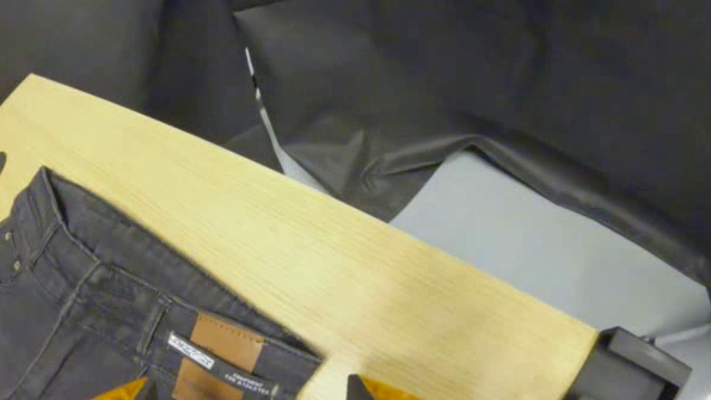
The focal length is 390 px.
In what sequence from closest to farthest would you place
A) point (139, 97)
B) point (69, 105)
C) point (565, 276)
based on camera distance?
point (69, 105), point (139, 97), point (565, 276)

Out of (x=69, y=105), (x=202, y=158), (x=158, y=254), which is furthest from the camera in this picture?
(x=69, y=105)

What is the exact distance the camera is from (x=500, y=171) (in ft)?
3.525

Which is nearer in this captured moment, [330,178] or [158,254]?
[158,254]

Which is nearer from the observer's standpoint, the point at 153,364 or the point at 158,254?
the point at 153,364

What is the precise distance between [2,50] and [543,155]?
115.5 cm

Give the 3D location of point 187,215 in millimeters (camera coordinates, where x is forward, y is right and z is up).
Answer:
(225, -105, -10)

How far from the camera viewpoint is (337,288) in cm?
19.2

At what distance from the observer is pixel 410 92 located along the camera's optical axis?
2.916 ft

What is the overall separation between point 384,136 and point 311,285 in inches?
33.99

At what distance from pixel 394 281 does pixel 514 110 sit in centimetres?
79.8

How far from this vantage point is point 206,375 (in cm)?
16.3

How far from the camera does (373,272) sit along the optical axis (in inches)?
7.64

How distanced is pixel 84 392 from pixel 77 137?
271 mm

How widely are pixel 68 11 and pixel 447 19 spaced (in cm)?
66.3

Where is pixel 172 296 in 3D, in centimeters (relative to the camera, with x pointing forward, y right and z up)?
(18.5, -9.7, -6.0)

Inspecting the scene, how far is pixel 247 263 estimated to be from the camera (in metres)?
0.203

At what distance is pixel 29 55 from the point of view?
373mm

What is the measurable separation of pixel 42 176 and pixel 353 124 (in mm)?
793

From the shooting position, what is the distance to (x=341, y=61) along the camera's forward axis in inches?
31.55

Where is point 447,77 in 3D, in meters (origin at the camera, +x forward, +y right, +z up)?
(0.817, 0.221, 0.311)

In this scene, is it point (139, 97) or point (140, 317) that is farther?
point (139, 97)

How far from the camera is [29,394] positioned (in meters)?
0.152
